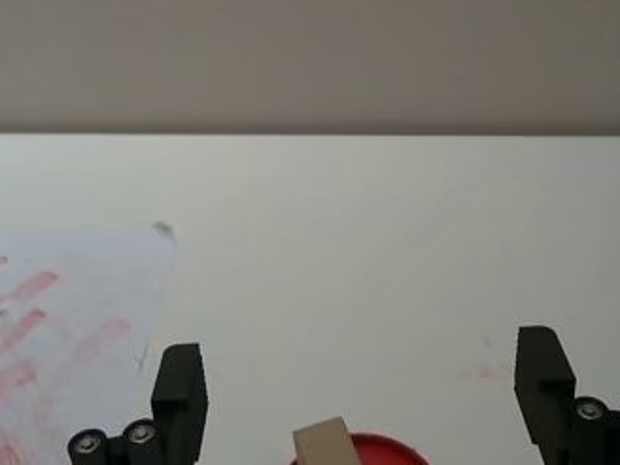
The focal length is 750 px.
From the camera's point of view, is point x=33, y=235 or point x=165, y=116 farther away? Return JSON. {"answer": "point x=165, y=116"}
Based on this photo, what's the distance between point x=33, y=235 and point x=265, y=70? I need it in inches. Return JSON. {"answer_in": 6.2}
camera distance: point x=420, y=201 less than point x=447, y=367? Return JSON. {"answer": false}
What depth does the camera see point x=19, y=216 at? I need it in inches. Return JSON. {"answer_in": 16.3}
Any idea how far point x=19, y=216 is from point x=447, y=367? I need it in inches. Return JSON. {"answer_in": 9.6}
What depth would a depth sensor at the camera report for point x=265, y=70? I need it in inches. Return JSON. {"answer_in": 17.1}
Judging from the image, how far is point x=165, y=116 from point x=420, y=29? I need it in inches. Return JSON. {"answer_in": 6.6}
